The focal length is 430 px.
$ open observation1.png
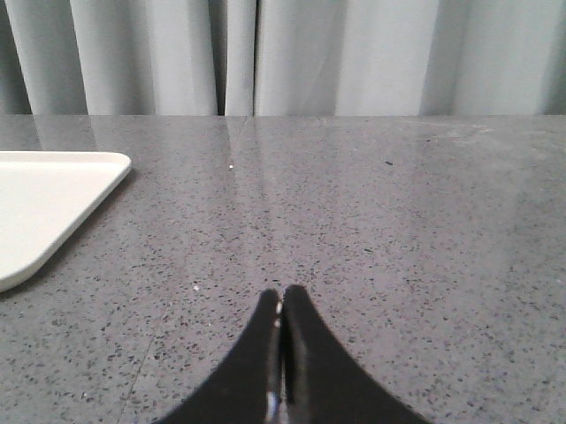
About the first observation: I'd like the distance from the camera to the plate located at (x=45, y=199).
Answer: ~36.7 centimetres
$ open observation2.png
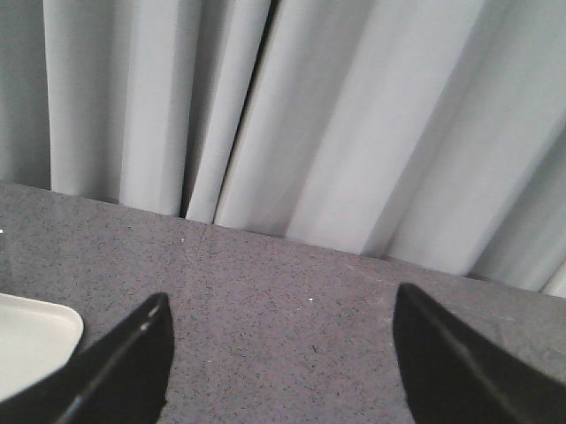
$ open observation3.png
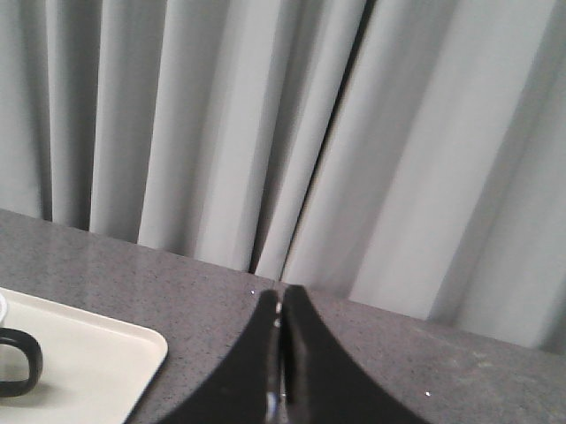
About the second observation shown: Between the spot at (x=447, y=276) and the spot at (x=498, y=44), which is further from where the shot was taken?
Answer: The spot at (x=447, y=276)
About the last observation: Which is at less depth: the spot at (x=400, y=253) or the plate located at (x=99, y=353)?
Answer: The plate located at (x=99, y=353)
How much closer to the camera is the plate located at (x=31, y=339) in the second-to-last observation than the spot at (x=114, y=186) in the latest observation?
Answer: 26.8 centimetres
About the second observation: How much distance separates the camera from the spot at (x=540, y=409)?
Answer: ~6.1 centimetres
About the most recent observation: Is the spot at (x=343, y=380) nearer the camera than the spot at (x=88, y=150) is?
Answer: Yes
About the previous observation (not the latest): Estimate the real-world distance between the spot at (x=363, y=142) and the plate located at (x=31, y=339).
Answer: ~44.9 centimetres
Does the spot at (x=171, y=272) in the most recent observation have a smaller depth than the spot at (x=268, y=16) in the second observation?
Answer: No
